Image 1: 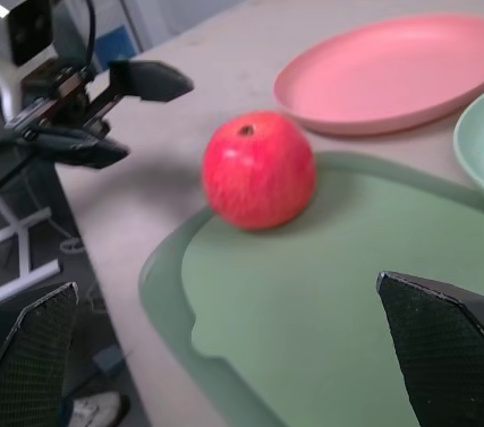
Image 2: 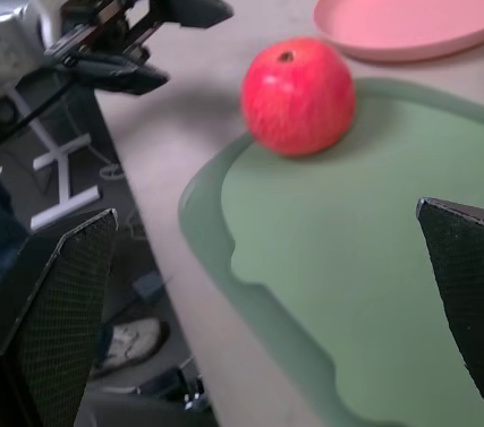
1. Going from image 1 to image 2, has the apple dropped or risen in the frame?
Risen.
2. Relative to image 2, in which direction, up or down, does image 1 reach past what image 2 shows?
Up.
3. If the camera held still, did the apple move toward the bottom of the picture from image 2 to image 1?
Yes.
